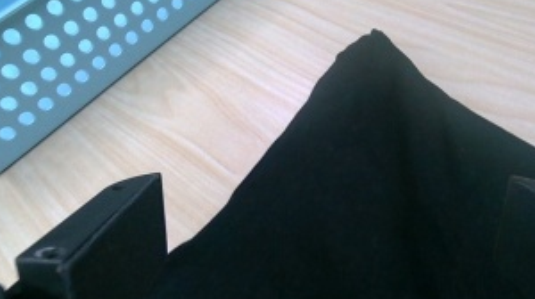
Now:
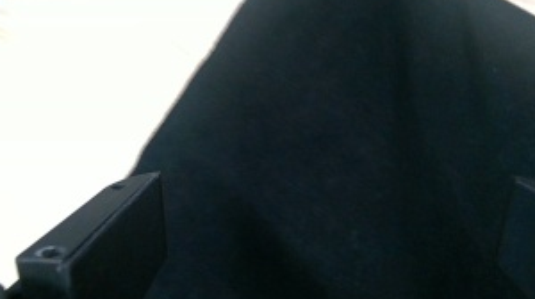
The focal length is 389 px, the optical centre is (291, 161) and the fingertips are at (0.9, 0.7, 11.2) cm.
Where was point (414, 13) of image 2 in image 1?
[410, 114]
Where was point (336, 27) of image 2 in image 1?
[363, 119]
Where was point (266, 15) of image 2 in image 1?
[320, 111]
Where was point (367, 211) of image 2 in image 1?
[383, 226]
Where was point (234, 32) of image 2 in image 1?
[298, 121]
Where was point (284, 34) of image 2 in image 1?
[331, 122]
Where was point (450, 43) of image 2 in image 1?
[433, 132]
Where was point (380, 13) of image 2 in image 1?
[389, 112]
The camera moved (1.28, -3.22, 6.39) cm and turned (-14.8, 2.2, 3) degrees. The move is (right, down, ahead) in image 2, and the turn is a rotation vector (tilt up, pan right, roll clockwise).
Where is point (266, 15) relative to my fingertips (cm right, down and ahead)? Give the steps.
In image 1: (320, 111)
Lens distortion: small
Corrected for the turn = (320, 111) rotated by (14.8, -2.2, -3) degrees = (301, 2)
Parallax in x = 301 - 266 = 35 px
Pixels from centre = 301 - 291 = 10 px
Depth = (focal length * move right - pixels from centre * move ahead) / parallax = (389 * 1.28 - 10 * 6.39) / 35 = (497.92 - 63.9) / 35 = 434.02 / 35 = 12.4 cm
Right of the camera = (x - centre x) * depth / focal length = (266 - 291) * 12.4 / 389 = -0.8 cm
Down from the camera = (y - centre y) * depth / focal length = (15 - 161) * 12.4 / 389 = -4.7 cm
From the fingertips = (right, down, depth) - fingertips = (-0.8, -4.7, 12.4) - (0.9, 0.7, 11.2) = (-1.7, -5.4, 1.2) cm
Is that point where the fingertips would close? no
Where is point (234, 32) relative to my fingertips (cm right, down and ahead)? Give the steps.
In image 1: (298, 121)
Lens distortion: small
Corrected for the turn = (298, 121) rotated by (14.8, -2.2, -3) degrees = (278, 14)
Parallax in x = 278 - 234 = 44 px
Pixels from centre = 278 - 291 = -13 px
Depth = (focal length * move right - pixels from centre * move ahead) / parallax = (389 * 1.28 - (-13) * 6.39) / 44 = (497.92 - (-83.07)) / 44 = 580.99 / 44 = 13.2 cm
Right of the camera = (x - centre x) * depth / focal length = (234 - 291) * 13.2 / 389 = -1.9 cm
Down from the camera = (y - centre y) * depth / focal length = (32 - 161) * 13.2 / 389 = -4.4 cm
From the fingertips = (right, down, depth) - fingertips = (-1.9, -4.4, 13.2) - (0.9, 0.7, 11.2) = (-2.8, -5.1, 2.0) cm
Is that point where the fingertips would close? no
